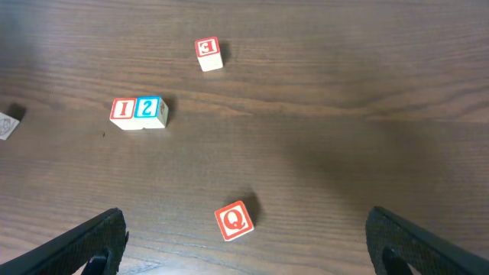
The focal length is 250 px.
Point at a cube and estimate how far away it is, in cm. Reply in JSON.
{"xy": [208, 50], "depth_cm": 32.5}
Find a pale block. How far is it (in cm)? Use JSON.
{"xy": [151, 108], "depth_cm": 29.8}
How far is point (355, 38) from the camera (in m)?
0.347
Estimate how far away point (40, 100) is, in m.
0.356
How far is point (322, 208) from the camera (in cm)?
26.6
